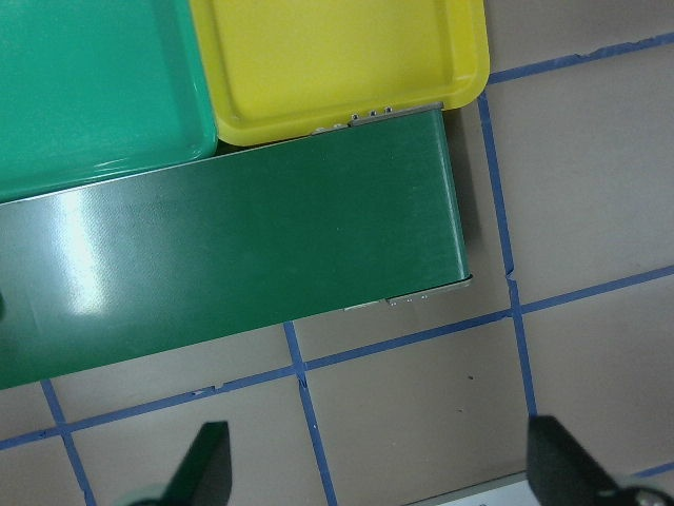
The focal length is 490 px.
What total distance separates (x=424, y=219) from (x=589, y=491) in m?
0.325

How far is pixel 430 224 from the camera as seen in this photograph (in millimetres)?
424

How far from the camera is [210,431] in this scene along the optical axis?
0.454 ft

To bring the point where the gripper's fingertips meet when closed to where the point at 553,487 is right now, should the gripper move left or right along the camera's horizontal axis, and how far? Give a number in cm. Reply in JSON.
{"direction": "right", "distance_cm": 4.4}

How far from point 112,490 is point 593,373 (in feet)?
1.764

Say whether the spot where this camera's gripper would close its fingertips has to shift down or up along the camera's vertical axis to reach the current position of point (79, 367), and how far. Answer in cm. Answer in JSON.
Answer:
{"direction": "down", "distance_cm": 3.8}

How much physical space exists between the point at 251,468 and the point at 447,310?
0.269m

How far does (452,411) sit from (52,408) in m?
0.416

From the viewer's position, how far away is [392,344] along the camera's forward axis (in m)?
0.515

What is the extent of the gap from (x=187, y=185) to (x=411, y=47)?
0.244m

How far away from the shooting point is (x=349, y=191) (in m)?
0.413

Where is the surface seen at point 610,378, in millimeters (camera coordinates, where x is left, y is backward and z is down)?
(-307, -551, 141)

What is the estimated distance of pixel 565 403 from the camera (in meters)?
0.550

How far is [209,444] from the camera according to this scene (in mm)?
130

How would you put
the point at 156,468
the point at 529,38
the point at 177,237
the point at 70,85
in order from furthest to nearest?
1. the point at 156,468
2. the point at 529,38
3. the point at 70,85
4. the point at 177,237

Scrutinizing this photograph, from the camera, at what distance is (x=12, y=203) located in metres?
0.388

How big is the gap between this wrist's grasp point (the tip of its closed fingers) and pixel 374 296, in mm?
269

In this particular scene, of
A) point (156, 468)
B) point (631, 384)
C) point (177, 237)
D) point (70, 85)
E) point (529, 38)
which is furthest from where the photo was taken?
point (631, 384)

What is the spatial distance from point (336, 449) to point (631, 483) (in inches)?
14.18

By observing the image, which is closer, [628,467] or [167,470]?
[167,470]

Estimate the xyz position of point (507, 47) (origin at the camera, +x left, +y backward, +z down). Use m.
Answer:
(-0.163, -0.473, -0.200)

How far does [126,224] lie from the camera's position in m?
0.399

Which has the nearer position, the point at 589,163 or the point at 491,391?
the point at 589,163

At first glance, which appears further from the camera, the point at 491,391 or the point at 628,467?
the point at 628,467

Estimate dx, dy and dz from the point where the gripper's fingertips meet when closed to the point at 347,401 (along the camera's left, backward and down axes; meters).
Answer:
(0.003, -0.361, 0.098)

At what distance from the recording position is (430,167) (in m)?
0.417

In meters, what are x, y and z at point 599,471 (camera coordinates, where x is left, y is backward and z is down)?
(-0.060, -0.112, 0.050)
